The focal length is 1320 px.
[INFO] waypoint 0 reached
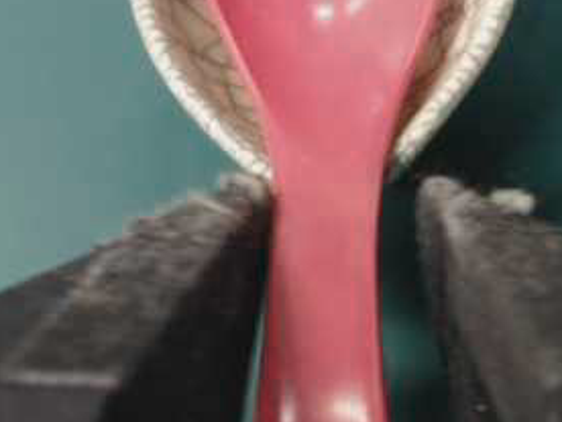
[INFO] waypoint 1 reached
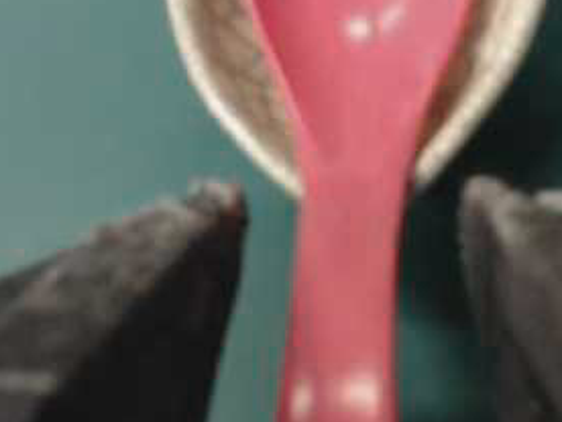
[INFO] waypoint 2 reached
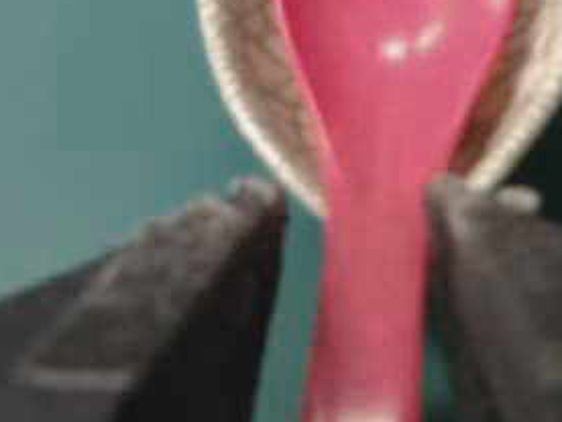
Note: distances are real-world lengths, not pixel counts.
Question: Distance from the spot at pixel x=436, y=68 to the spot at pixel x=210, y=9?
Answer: 3.6cm.

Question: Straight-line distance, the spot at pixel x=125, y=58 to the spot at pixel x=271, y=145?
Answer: 5.2cm.

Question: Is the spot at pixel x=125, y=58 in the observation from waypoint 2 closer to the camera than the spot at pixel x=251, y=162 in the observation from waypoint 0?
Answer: No.

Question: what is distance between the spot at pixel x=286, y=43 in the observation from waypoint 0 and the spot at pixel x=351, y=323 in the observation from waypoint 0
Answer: 4.9cm.

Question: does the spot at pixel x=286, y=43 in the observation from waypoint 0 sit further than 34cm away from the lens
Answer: No.

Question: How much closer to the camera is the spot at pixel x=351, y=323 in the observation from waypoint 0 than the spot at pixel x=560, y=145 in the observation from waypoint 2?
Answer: 4.3cm.

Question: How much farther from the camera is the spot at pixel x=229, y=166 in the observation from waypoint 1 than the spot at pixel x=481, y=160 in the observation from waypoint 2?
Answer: 3.2cm.

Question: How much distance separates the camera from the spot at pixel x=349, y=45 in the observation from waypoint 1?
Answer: 20.5cm.

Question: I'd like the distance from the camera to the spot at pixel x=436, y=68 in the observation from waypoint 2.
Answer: 19.7cm.

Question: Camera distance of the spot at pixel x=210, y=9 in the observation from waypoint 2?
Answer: 20.4cm.

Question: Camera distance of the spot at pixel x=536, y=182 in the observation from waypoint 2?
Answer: 21.0cm.

